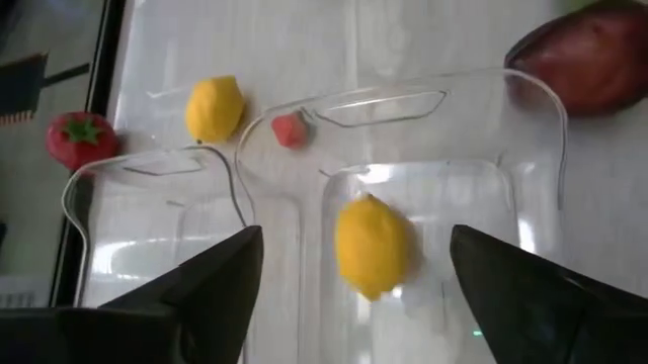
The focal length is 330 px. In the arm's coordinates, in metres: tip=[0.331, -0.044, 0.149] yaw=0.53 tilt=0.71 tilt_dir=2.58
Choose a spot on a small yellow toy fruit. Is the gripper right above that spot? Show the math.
Small yellow toy fruit: at (217, 102)
Spot straight below the gripper: (410, 258)
Error right in the picture ~ -0.164 m
Error up in the picture ~ 0.144 m
Picture right, in the arm's axes = (cos(yaw), sin(yaw)) = (cos(0.53), sin(0.53)) = (0.863, 0.506)
Picture up, in the arm's axes = (-sin(yaw), cos(yaw)) = (-0.506, 0.863)
Move = error right * picture right + error up * picture up = -0.164 * (0.863, 0.506) + 0.144 * (-0.506, 0.863) = (-0.214, 0.041) m
Target = tip + move = (0.331, -0.044) + (-0.214, 0.041) = (0.117, -0.003) m
Length of the move = sqrt((-0.214)**2 + 0.041**2) = 0.218 m
Lined up (within 0.02 m)? 0.218 >= 0.02, so no
